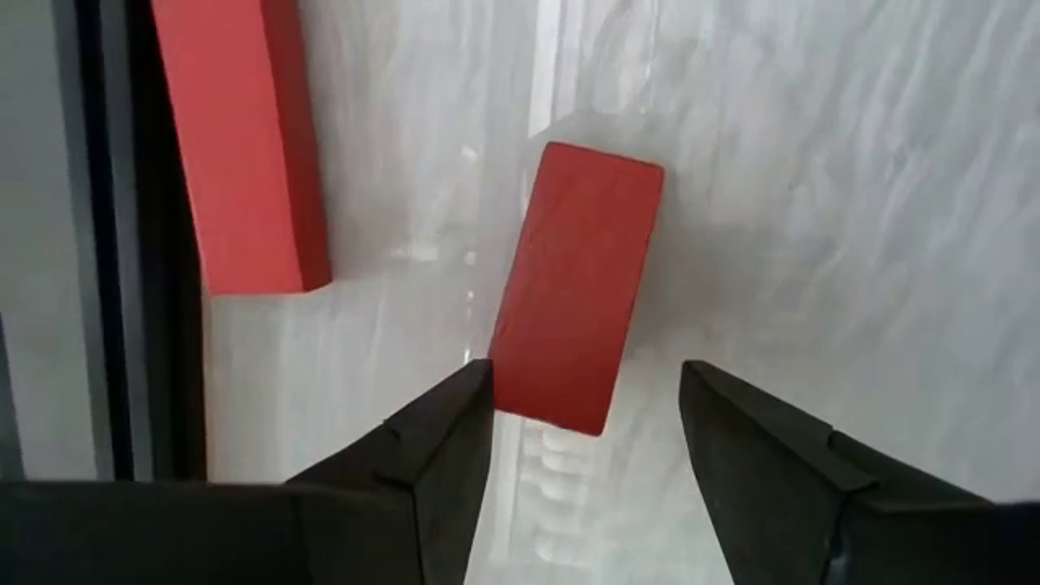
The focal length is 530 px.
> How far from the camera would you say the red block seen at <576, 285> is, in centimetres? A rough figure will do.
11 centimetres or so.
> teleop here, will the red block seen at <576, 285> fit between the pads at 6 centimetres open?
Yes.
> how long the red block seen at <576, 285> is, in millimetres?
Probably 59 millimetres.
